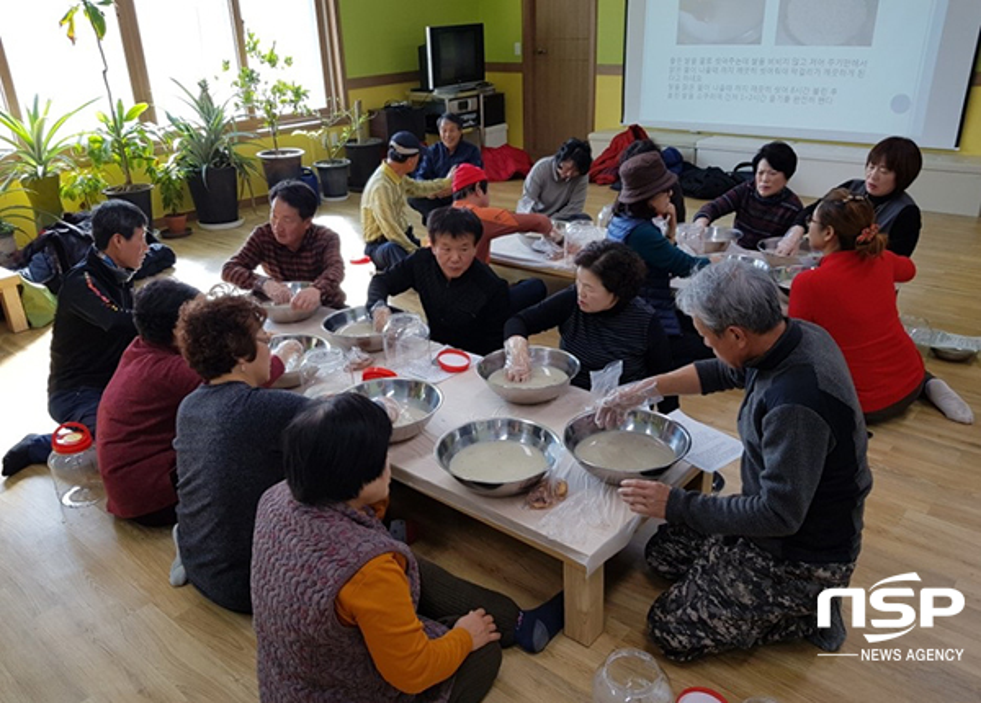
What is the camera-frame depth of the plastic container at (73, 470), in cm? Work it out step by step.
Opposite edges: (64, 423), (82, 507)
True size parallel to the image plane ≈ 30.6 cm
Apparent size = √((82 - 64)² + (507 - 423)²) = 86 px
Focal length ≈ 760 px
Depth = focal length × true size / apparent size = 760 × 30.6 / 86 = 270.4 cm
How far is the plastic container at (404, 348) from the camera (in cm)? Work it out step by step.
Opposite edges: (405, 312), (405, 375)
True size parallel to the image plane ≈ 20.4 cm
Apparent size = 375 - 312 = 63 px
Depth = focal length × true size / apparent size = 760 × 20.4 / 63 = 246.1 cm
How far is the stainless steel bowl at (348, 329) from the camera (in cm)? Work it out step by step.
Opposite edges: (326, 333), (381, 333)
True size parallel to the image plane ≈ 19.3 cm
Apparent size = 381 - 326 = 55 px
Depth = focal length × true size / apparent size = 760 × 19.3 / 55 = 266.7 cm
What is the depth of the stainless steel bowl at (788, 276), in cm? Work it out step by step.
Opposite edges: (771, 267), (814, 267)
True size parallel to the image plane ≈ 17.7 cm
Apparent size = 814 - 771 = 43 px
Depth = focal length × true size / apparent size = 760 × 17.7 / 43 = 312.8 cm
